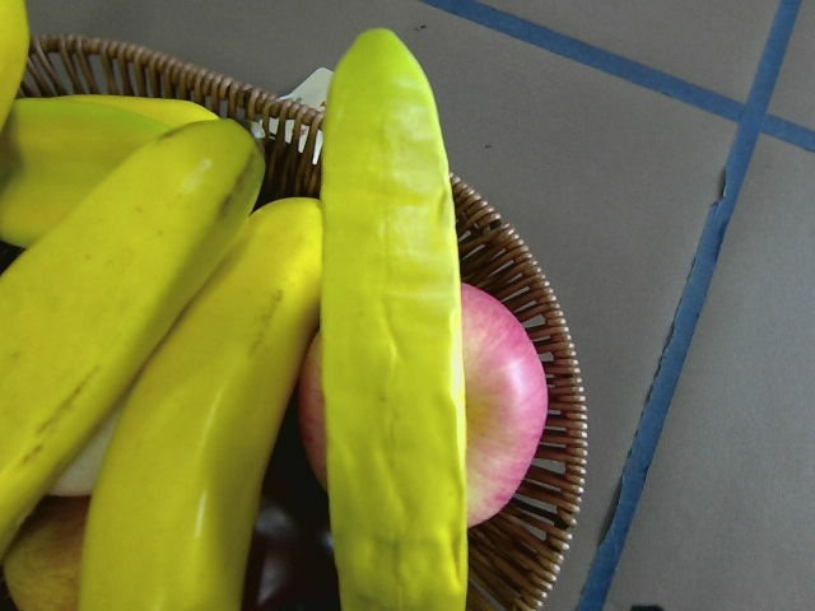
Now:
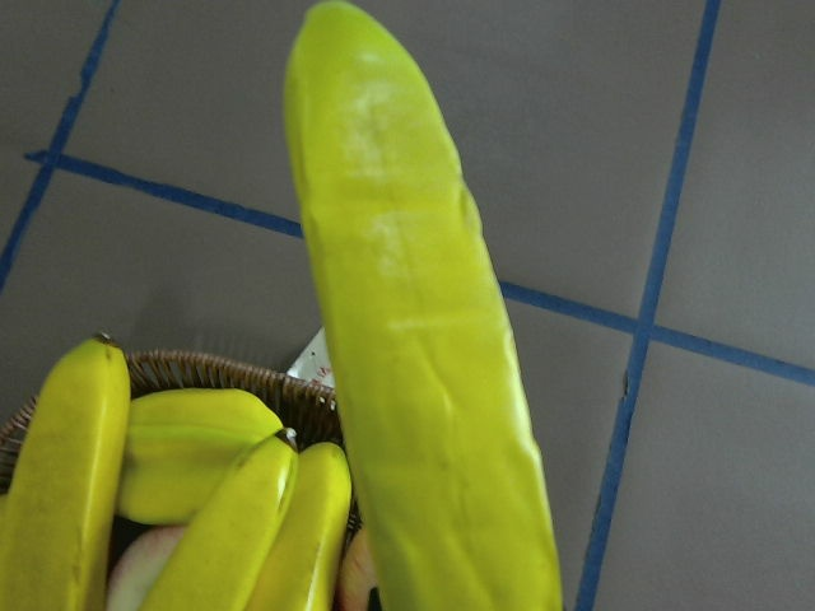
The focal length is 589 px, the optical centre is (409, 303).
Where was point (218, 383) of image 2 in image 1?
[157, 93]
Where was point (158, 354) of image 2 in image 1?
[73, 41]
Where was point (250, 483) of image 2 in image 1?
[176, 157]
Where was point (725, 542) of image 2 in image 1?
out of view
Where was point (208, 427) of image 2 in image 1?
[128, 111]
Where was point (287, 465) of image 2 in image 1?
[243, 156]
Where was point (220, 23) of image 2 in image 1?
out of view
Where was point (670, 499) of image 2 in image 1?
[768, 340]
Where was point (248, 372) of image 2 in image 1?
[200, 77]
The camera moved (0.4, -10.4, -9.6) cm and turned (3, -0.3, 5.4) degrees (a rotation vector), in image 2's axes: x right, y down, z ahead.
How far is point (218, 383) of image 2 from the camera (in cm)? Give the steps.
Match in image 1: (157, 93)
Lens distortion: small
Corrected for the turn = (157, 93) rotated by (-3, 0.3, -5.4) degrees = (148, 151)
Parallax in y = 151 - 383 = -232 px
Pixels from centre = 151 - 303 = -152 px
Depth = (focal length * move down - pixels from centre * move ahead) / parallax = (589 * (-10.4) - (-152) * (-9.6)) / (-232) = (-6125.6 - 1459.2) / (-232) = -7584.8 / (-232) = 32.7 cm
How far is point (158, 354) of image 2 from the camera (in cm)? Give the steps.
Match in image 1: (73, 41)
Lens distortion: small
Corrected for the turn = (73, 41) rotated by (-3, 0.3, -5.4) degrees = (63, 109)
Parallax in y = 109 - 354 = -245 px
Pixels from centre = 109 - 303 = -194 px
Depth = (focal length * move down - pixels from centre * move ahead) / parallax = (589 * (-10.4) - (-194) * (-9.6)) / (-245) = (-6125.6 - 1862.4) / (-245) = -7988 / (-245) = 32.6 cm
